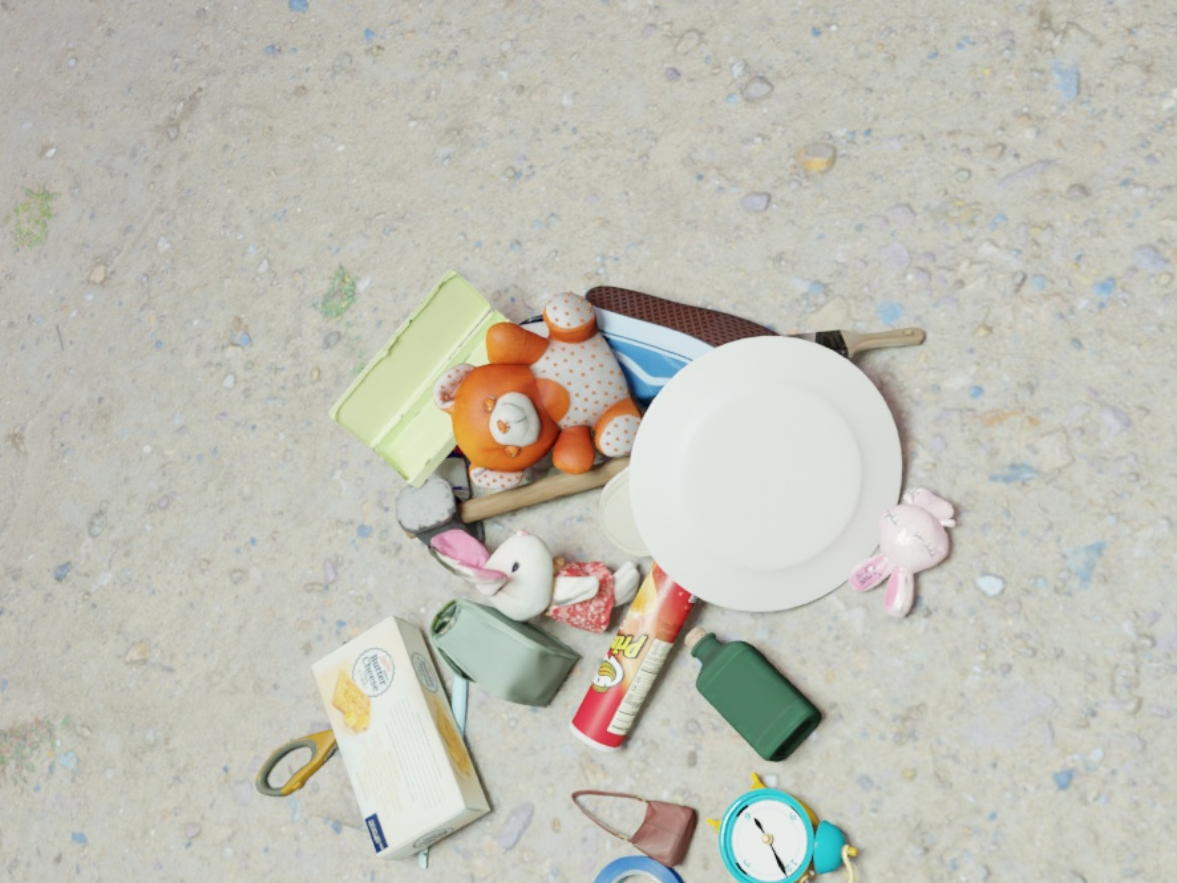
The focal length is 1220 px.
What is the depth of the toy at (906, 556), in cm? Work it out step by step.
Edges: (929, 489), (861, 591)
Physical size parallel to the image plane ≈ 10.5 cm
Size in pixels = sqrt((929 - 861)^2 + (591 - 489)^2) = 123 px
Distance = focal length * physical size / size in pixels = 1220 * 10.5 / 123 = 104.1 cm
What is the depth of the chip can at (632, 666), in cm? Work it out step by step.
Edges: (673, 581), (592, 745)
Physical size parallel to the image plane ≈ 16.5 cm
Size in pixels = sqrt((673 - 592)^2 + (745 - 581)^2) = 183 px
Distance = focal length * physical size / size in pixels = 1220 * 16.5 / 183 = 110.0 cm
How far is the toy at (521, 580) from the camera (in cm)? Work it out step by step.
Edges: (430, 539), (632, 598)
Physical size parallel to the image plane ≈ 19.4 cm
Size in pixels = sqrt((632 - 430)^2 + (598 - 539)^2) = 210 px
Distance = focal length * physical size / size in pixels = 1220 * 19.4 / 210 = 112.7 cm
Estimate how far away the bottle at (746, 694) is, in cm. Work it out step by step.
Edges: (690, 633), (801, 743)
Physical size parallel to the image plane ≈ 13.7 cm
Size in pixels = sqrt((801 - 690)^2 + (743 - 633)^2) = 156 px
Distance = focal length * physical size / size in pixels = 1220 * 13.7 / 156 = 107.1 cm
